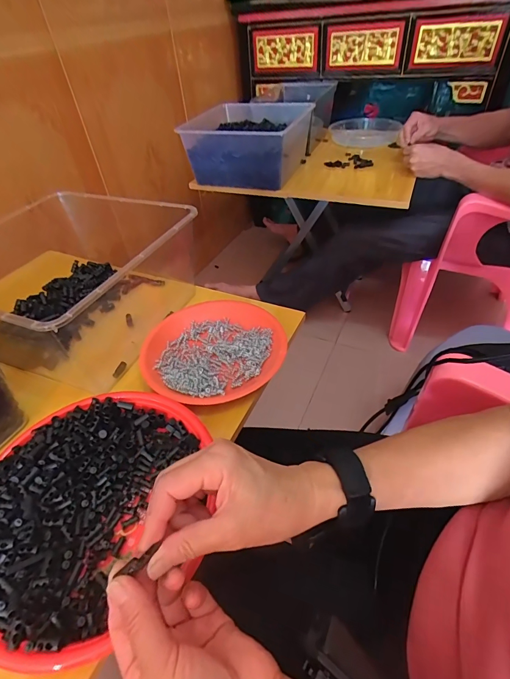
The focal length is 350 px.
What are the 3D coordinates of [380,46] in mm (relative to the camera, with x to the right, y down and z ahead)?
(430, -1006, 1206)

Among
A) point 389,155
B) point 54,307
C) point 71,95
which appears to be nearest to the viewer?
point 54,307

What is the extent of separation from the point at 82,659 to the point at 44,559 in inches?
3.40

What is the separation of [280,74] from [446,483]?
158.2 cm

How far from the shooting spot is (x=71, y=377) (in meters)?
0.49

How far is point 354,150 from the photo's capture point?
1125 millimetres

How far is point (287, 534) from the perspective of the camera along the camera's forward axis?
0.811 feet

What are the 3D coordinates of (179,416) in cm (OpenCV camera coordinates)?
(-8.6, 8.8, 40.1)

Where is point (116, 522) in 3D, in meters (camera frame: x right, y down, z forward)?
(-0.132, 0.175, 0.335)

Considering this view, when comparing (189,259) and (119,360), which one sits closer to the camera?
(119,360)

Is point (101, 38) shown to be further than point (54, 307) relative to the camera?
Yes

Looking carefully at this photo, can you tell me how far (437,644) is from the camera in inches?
10.88

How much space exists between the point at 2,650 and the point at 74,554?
7.1cm

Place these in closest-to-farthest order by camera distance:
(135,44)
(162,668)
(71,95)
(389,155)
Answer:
(162,668) → (71,95) → (135,44) → (389,155)

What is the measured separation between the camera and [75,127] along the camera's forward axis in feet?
2.93

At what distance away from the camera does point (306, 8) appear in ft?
4.34

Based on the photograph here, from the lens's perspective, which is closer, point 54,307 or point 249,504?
point 249,504

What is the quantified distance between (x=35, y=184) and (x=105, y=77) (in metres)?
0.38

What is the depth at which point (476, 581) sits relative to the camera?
27.4 cm

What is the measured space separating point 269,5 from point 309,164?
0.81 m

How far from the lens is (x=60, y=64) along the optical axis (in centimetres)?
80.8

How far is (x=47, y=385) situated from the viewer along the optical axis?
483 millimetres

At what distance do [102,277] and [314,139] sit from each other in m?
0.95
